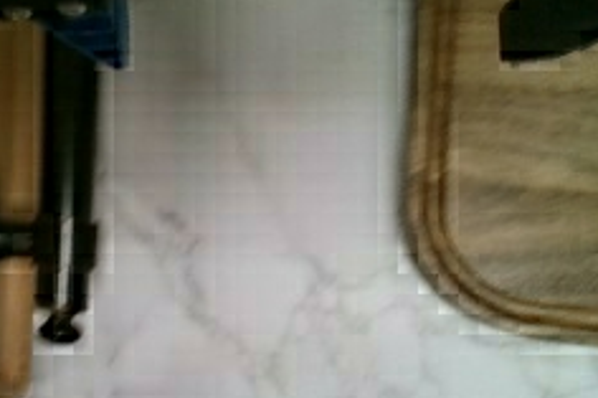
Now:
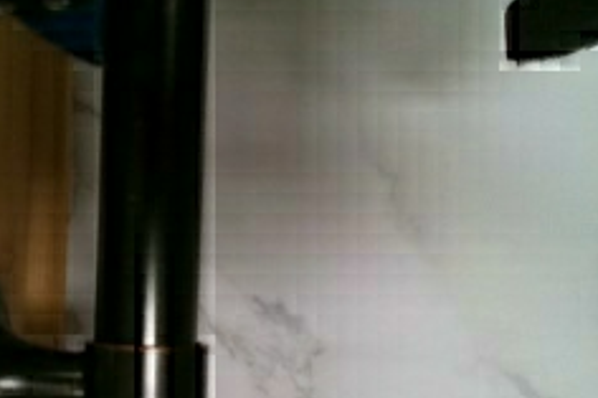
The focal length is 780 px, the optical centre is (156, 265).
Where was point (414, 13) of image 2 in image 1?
[260, 28]
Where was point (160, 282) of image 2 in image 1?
[72, 185]
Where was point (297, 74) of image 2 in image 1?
[187, 65]
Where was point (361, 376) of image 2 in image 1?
[220, 258]
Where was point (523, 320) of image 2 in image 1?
[317, 224]
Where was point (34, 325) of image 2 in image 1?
[11, 212]
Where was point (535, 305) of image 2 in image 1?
[325, 215]
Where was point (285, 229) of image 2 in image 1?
[176, 164]
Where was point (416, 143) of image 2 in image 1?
[258, 111]
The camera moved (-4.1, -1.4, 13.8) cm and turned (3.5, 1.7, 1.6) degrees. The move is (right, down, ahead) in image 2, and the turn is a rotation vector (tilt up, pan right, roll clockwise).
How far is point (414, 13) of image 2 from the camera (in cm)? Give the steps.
Same point in image 1: (260, 28)
Lens distortion: small
With the camera's turn undone = (260, 28) rotated by (-3.5, -1.7, -1.6) degrees = (229, 77)
Shift in x = 229 - 414 = -185 px
Pixels from centre = 229 - 156 = 73 px
Depth = (focal length * move right - pixels from centre * move ahead) / shift = (780 * (-4.1) - 73 * 13.8) / (-185) = (-3198 - 1007.4) / (-185) = -4205.4 / (-185) = 22.7 cm
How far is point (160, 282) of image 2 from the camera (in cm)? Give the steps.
Same point in image 1: (72, 185)
Lens distortion: small
With the camera's turn undone = (72, 185) rotated by (-3.5, -1.7, -1.6) degrees = (47, 235)
Shift in x = 47 - 160 = -113 px
Pixels from centre = 47 - 156 = -109 px
Depth = (focal length * move right - pixels from centre * move ahead) / shift = (780 * (-4.1) - (-109) * 13.8) / (-113) = (-3198 - (-1504.2)) / (-113) = -1693.8 / (-113) = 15.0 cm
